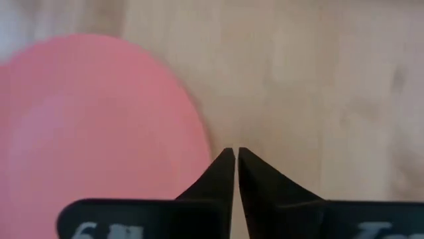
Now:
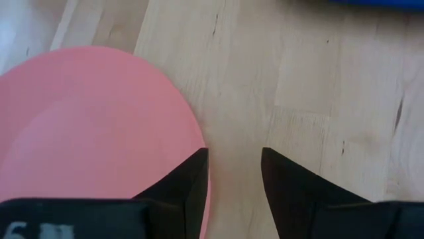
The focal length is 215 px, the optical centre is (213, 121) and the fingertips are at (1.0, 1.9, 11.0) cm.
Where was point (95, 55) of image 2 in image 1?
[82, 42]
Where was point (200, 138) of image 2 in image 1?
[198, 122]
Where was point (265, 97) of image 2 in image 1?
[259, 72]
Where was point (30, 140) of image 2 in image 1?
[27, 137]
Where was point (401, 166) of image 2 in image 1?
[400, 131]
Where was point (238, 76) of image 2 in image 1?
[229, 51]
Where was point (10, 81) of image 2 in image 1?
out of view
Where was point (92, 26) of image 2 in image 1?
[75, 13]
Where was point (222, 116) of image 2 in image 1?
[216, 93]
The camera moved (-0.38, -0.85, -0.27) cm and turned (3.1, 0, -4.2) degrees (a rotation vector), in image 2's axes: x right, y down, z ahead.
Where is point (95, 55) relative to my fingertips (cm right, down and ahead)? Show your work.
Match in image 1: (82, 42)
Lens distortion: small
Corrected for the turn = (82, 42) rotated by (-3.1, 0, 4.2) degrees = (90, 46)
Disparity in y = 46 - 55 = -9 px, too small to triangulate
Estimated depth ≈ 20.9 cm
Right of the camera ≈ -11.6 cm
Down from the camera ≈ -6.5 cm
Offset = (right, down, depth) - fingertips = (-11.6, -6.5, 20.9) - (1.0, 1.9, 11.0) = (-12.6, -8.4, 9.9) cm
If I closed now, would that point be between the fingertips? no
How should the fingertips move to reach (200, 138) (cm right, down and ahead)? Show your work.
Match in image 1: (198, 122)
Lens distortion: small
Corrected for the turn = (198, 122) rotated by (-3.1, 0, 4.2) degrees = (198, 133)
Disparity in y = 133 - 138 = -5 px, too small to triangulate
Estimated depth ≈ 18.4 cm
Right of the camera = (x - centre x) · depth / focal length = (200 - 213) · 18.4 / 215 = -1.1 cm
Down from the camera = (y - centre y) · depth / focal length = (138 - 121) · 18.4 / 215 = 1.5 cm
Offset = (right, down, depth) - fingertips = (-1.1, 1.5, 18.4) - (1.0, 1.9, 11.0) = (-2.1, -0.4, 7.4) cm
If I closed now, would that point be between the fingertips? no
